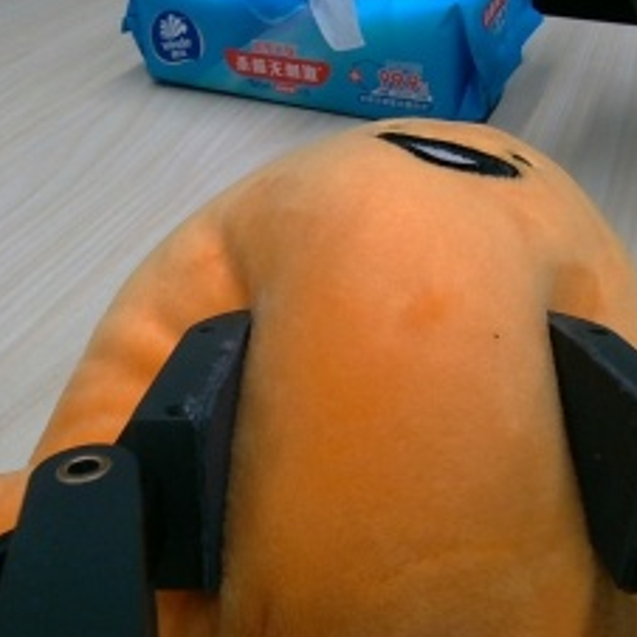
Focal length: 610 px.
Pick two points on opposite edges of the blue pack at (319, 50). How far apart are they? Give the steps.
Real size ≈ 20.7 cm
Endpoints: (142, 50), (520, 50)
Apparent size = 520 − 142 = 378 px
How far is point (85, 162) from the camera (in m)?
0.303
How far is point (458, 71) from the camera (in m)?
0.287
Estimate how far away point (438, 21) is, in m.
0.272
